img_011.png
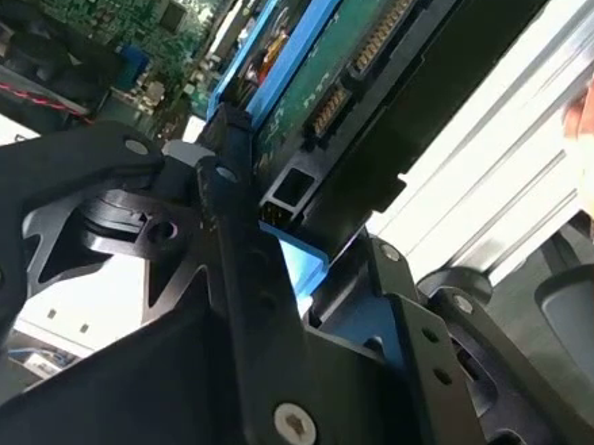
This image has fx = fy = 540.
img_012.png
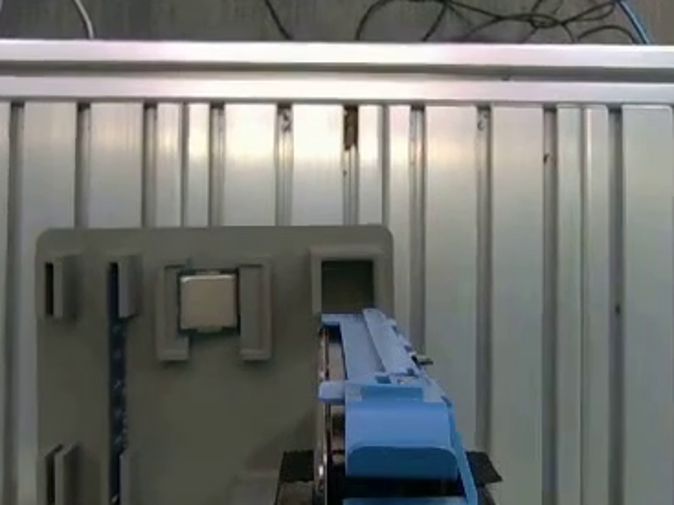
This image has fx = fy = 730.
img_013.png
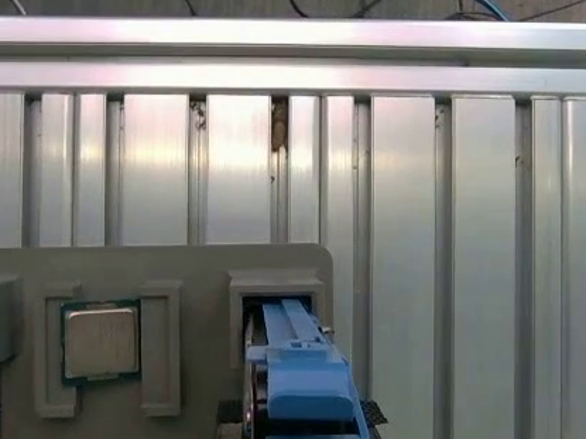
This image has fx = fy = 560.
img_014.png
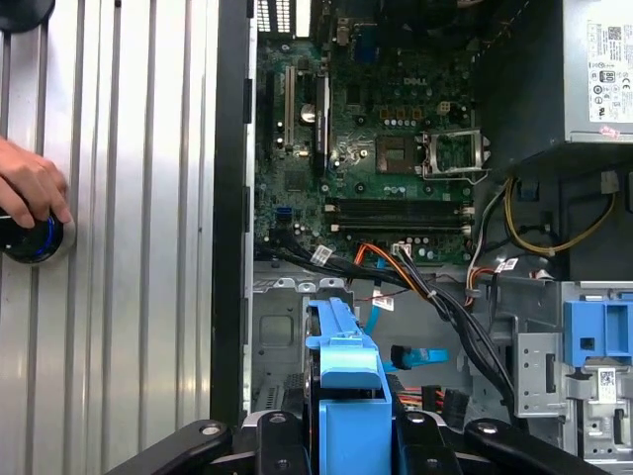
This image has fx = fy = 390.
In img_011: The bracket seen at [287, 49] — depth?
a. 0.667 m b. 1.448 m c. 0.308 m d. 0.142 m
d. 0.142 m

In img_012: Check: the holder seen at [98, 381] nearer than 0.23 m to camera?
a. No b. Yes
a. No

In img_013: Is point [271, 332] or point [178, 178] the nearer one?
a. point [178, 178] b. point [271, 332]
b. point [271, 332]

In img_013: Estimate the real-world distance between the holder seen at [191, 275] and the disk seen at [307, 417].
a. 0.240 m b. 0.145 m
b. 0.145 m

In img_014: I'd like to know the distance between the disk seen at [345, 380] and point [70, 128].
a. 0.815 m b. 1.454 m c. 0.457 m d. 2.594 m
c. 0.457 m

